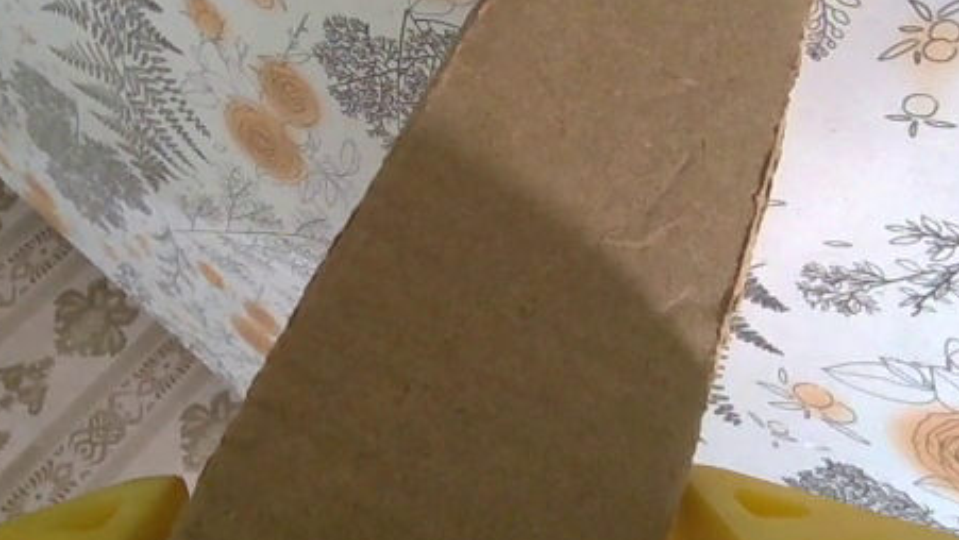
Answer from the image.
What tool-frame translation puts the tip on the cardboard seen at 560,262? Go 14 mm right, 29 mm up and 6 mm forward.
